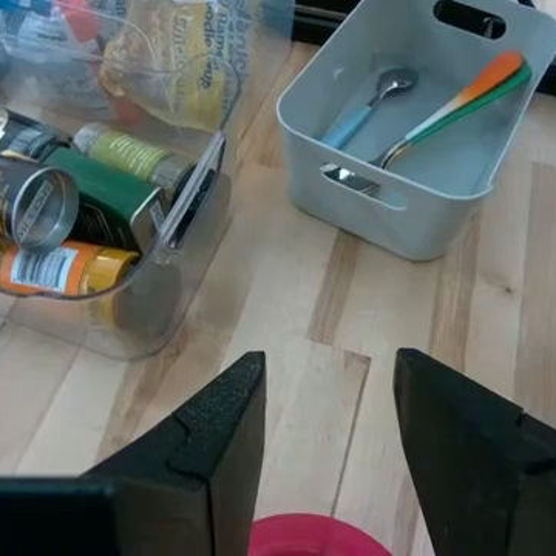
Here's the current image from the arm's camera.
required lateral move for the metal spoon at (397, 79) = right
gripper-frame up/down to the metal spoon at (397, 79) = 73 millimetres up
